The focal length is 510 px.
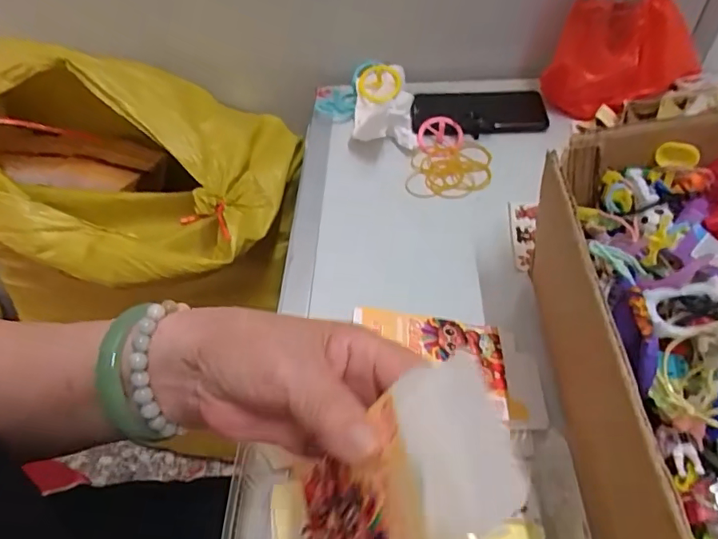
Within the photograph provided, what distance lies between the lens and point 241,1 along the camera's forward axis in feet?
2.086

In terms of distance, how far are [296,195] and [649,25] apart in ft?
1.416

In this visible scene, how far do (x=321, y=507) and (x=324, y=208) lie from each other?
45.1 cm

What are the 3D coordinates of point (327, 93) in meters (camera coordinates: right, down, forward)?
(-0.041, -0.230, 0.668)

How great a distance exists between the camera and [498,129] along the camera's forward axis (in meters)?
0.587

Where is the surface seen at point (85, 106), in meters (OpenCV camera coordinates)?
(-0.392, -0.233, 0.737)

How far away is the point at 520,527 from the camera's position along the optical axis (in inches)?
12.75

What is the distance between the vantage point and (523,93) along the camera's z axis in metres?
0.621

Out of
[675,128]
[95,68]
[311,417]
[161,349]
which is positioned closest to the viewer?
[311,417]

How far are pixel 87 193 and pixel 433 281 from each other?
466 mm

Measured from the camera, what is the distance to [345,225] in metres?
0.657

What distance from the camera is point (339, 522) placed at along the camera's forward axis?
0.738ft

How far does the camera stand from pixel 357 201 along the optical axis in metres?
0.631

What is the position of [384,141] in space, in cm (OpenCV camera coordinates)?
(3.0, -14.8, 59.3)

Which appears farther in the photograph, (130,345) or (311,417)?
(130,345)

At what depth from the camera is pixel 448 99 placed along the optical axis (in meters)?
0.622

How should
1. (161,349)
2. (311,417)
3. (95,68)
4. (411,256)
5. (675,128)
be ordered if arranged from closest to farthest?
(311,417), (161,349), (675,128), (95,68), (411,256)

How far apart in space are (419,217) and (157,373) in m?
0.420

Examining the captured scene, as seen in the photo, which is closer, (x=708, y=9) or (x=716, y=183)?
(x=716, y=183)

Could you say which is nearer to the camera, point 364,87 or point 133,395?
point 133,395

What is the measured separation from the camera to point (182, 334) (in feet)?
0.853

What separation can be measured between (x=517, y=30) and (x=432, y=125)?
0.357 metres

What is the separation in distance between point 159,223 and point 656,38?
61.2cm
